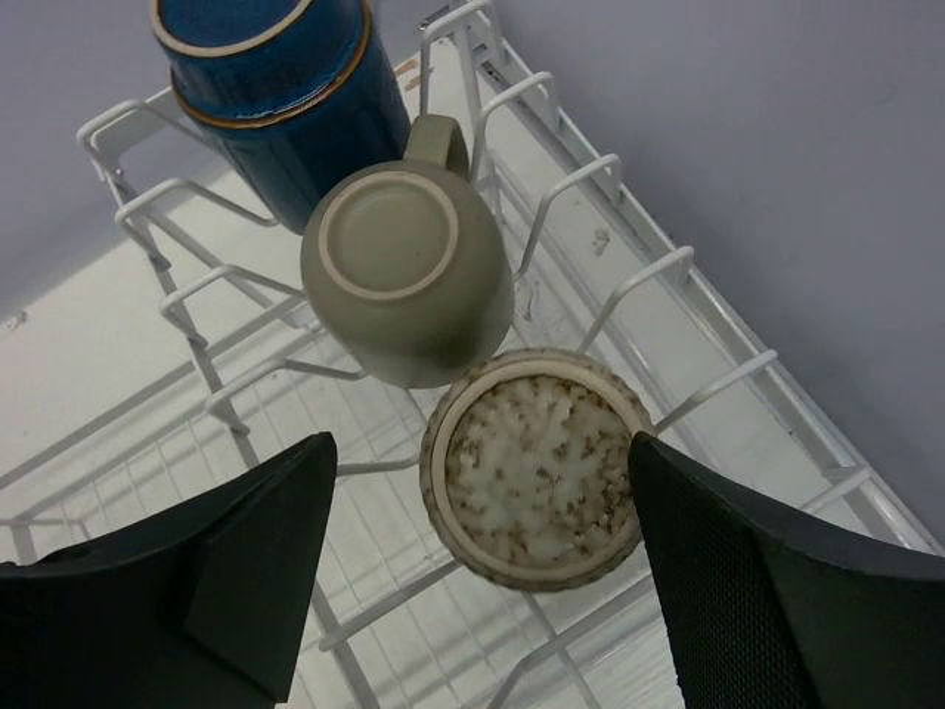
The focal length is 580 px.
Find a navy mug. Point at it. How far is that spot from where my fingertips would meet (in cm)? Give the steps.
Where the fingertips would meet: pixel (478, 433), depth: about 14.9 cm
Navy mug: pixel (297, 133), depth: about 16.9 cm
Ahead = object depth - fingertip depth = 16.9 - 14.9 = 2.0 cm
Right of the fingertips: about -5.3 cm
Down from the fingertips: about -8.5 cm
Total distance = sqrt(ahead^2 + right^2 + down^2) = sqrt(2.0^2 + (-5.3)^2 + (-8.5)^2) = 10.2 cm
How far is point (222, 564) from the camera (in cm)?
8.4
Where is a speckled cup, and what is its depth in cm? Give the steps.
Location: (526, 494)
Edges: (520, 590), (547, 349)
Size in the image = sqrt((547 - 520)^2 + (590 - 349)^2) = 243 px
Actual size: about 6.0 cm
Distance = focal length * actual size / size in the image = 580 * 6.0 / 243 = 14.3 cm
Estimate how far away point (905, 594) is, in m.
0.050
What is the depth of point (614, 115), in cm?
45.5
